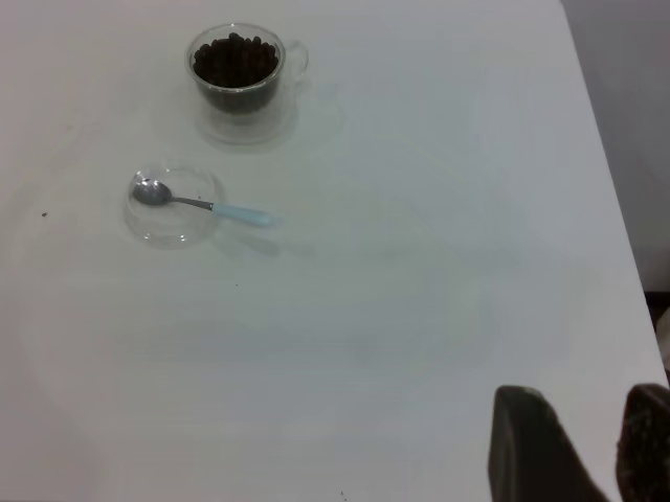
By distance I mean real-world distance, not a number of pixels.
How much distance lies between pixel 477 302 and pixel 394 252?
0.081 meters

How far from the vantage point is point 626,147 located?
38.09 inches

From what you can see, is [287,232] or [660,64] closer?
[287,232]

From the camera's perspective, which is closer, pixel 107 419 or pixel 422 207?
pixel 107 419

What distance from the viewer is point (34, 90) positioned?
637 mm

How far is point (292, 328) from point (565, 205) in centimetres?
27.1

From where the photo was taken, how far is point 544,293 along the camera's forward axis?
0.527 metres

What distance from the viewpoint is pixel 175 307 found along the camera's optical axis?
20.25 inches

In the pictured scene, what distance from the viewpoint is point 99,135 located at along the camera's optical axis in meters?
0.608

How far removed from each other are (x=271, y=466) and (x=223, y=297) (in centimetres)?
14.2

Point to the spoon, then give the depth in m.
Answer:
[209,206], 0.566 m

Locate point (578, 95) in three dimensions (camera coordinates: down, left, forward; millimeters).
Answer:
(-162, -250, 646)

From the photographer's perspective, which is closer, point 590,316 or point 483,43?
point 590,316

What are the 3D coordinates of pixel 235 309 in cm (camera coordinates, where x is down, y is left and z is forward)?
(4.2, 7.6, 51.5)

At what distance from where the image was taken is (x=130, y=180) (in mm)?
580

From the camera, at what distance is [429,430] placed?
1.530 feet

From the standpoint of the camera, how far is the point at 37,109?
62.3 cm

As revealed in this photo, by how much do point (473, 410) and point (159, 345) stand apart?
24.4 cm
